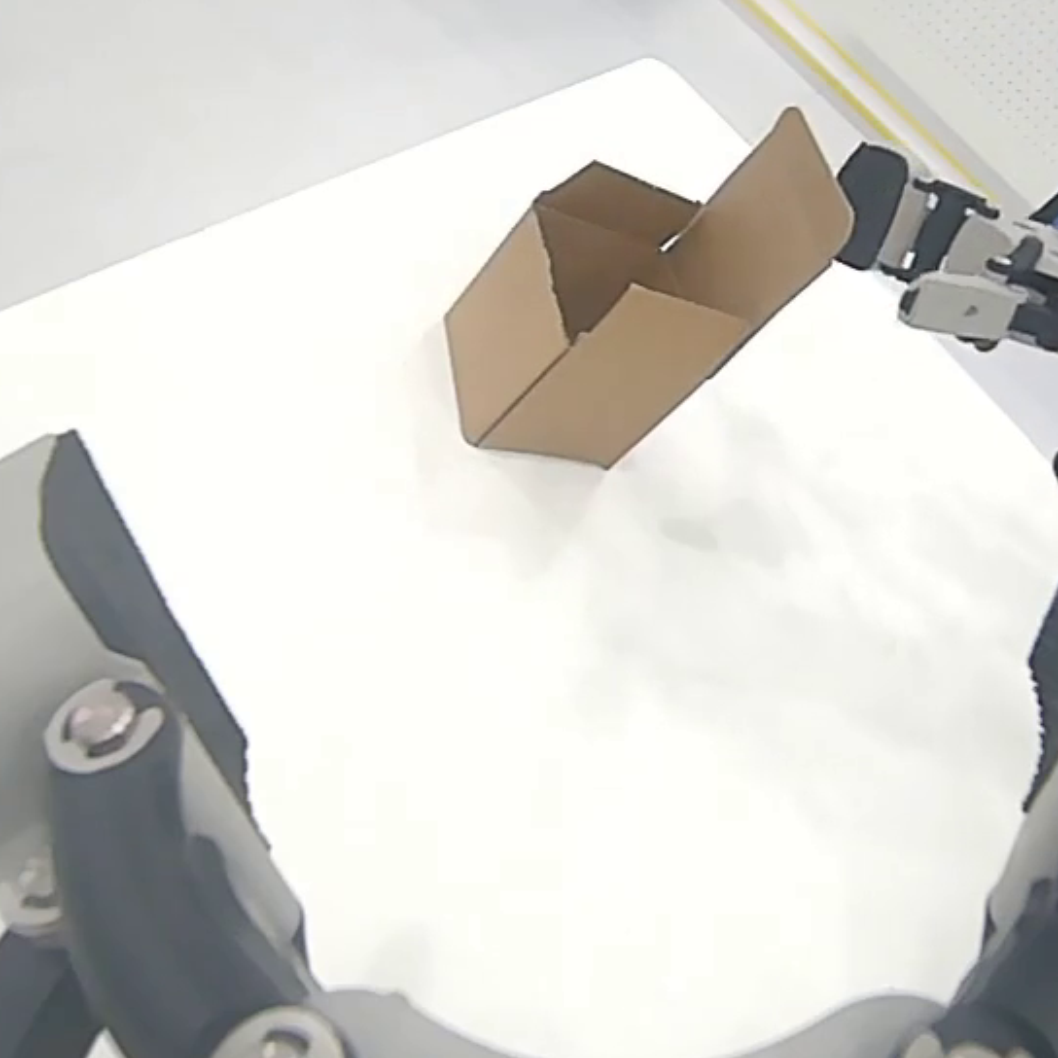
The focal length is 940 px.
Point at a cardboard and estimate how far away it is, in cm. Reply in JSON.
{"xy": [648, 308], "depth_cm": 38.5}
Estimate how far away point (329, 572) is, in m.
0.35
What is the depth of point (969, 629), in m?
0.60
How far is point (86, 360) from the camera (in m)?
0.34
